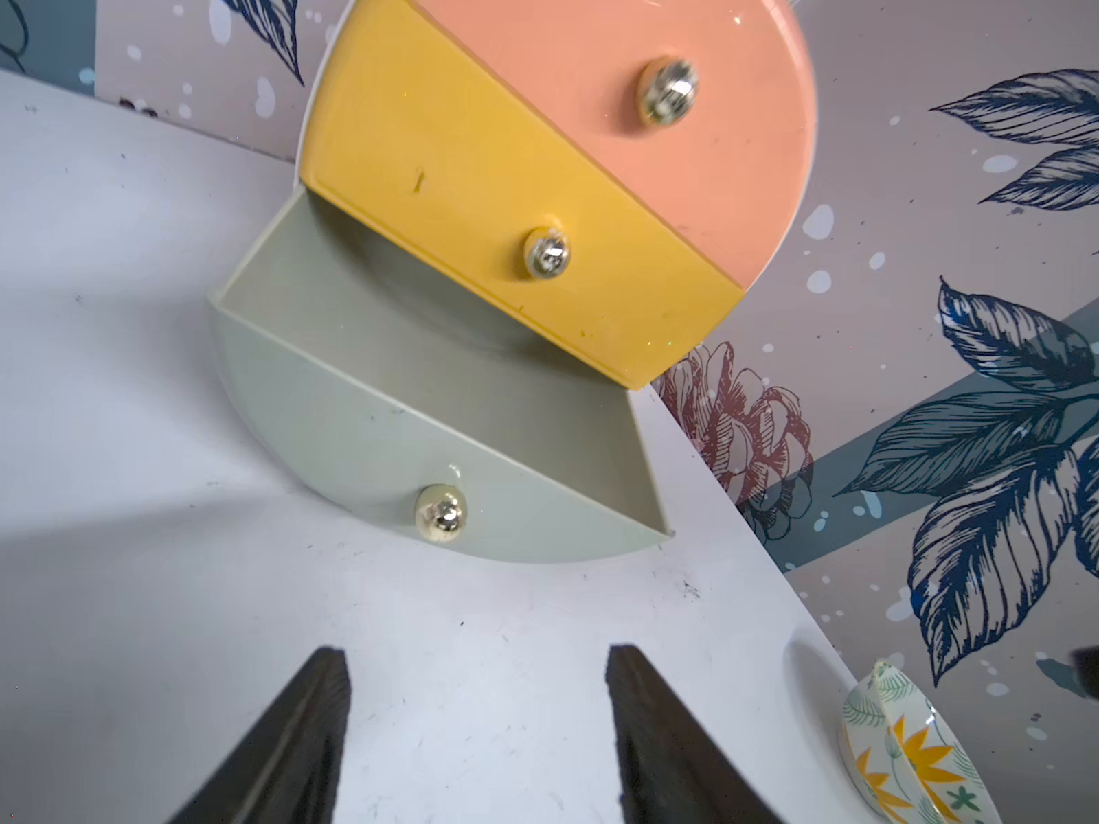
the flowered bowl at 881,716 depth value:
332 millimeters.
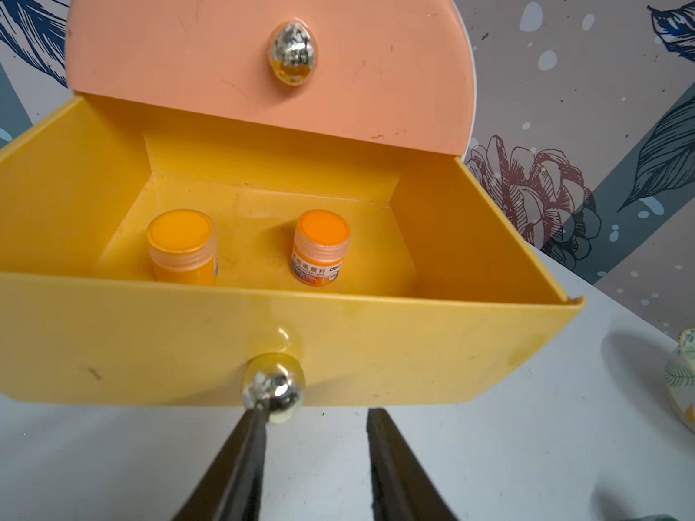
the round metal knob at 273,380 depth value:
96 millimeters.
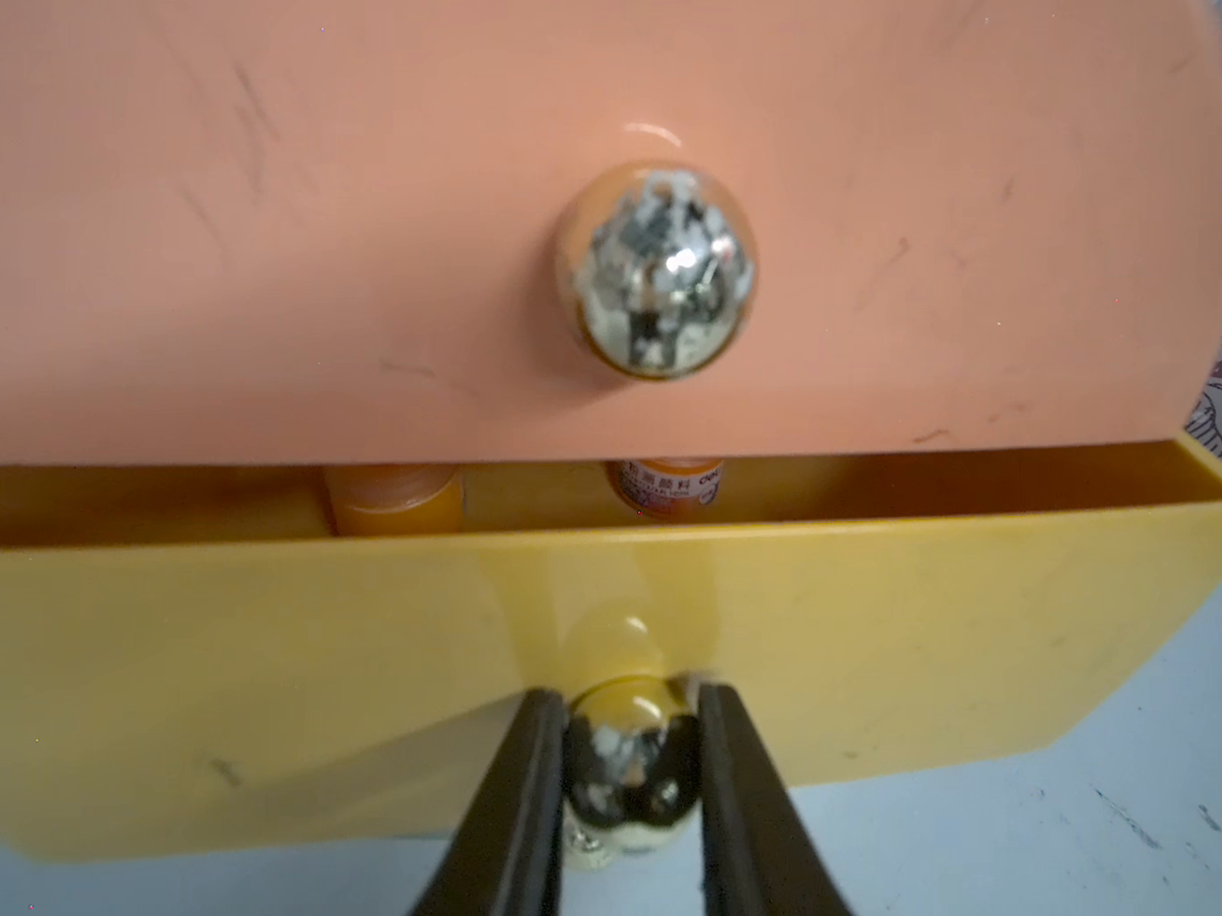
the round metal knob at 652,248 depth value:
59 millimeters.
